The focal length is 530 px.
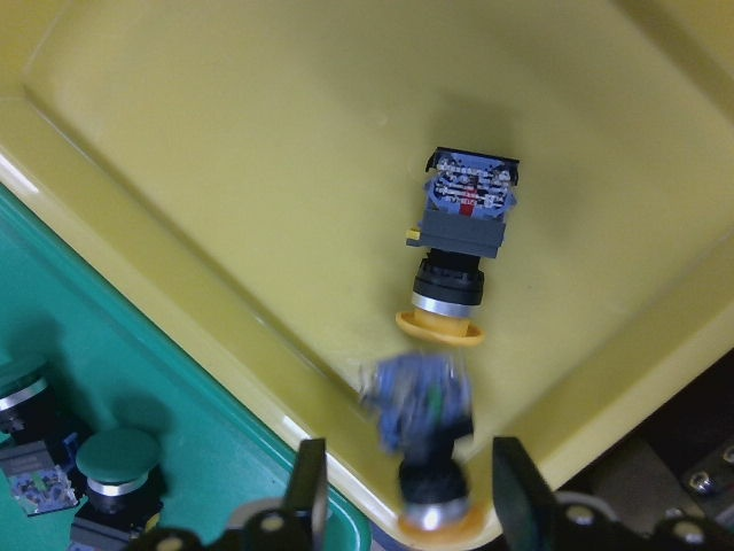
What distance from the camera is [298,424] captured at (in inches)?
9.39

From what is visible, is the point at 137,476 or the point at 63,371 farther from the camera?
the point at 63,371

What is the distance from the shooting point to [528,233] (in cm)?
23.6

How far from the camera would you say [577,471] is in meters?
0.226

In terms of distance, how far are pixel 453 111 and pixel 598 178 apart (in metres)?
0.068

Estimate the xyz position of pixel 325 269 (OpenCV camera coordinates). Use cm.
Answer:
(-2.1, -0.3, 25.2)

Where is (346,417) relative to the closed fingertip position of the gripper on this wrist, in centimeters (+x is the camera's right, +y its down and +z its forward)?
(-2.2, 1.0, 9.4)

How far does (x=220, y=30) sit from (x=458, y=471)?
8.44 inches

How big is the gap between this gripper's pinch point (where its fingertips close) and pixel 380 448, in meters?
0.098

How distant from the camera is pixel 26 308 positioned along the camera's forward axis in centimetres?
27.9

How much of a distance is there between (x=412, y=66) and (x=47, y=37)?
17.1 centimetres

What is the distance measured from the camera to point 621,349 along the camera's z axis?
0.232 m

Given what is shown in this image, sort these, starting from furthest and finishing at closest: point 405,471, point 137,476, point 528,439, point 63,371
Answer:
point 63,371, point 137,476, point 528,439, point 405,471

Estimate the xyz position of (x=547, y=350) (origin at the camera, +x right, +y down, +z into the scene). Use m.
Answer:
(0.082, 0.034, 0.245)

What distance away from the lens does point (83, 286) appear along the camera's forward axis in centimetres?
24.3

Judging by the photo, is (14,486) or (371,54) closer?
(371,54)

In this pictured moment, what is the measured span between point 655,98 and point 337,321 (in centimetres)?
16.7

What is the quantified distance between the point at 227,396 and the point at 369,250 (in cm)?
9.4

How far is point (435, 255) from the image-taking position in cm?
21.2

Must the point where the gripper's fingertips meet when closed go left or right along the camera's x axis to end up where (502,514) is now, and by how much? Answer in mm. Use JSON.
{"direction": "right", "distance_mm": 24}

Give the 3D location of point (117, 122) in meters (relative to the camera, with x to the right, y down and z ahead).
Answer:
(-0.119, -0.072, 0.251)

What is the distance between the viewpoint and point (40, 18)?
243 mm

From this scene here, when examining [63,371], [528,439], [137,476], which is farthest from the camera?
[63,371]

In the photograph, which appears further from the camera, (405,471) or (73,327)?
(73,327)

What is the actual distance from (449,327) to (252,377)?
0.090 m

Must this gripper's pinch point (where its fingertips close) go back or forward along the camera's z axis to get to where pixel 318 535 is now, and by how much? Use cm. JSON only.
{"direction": "back", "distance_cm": 4.2}

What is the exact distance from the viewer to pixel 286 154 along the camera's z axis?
9.57 inches
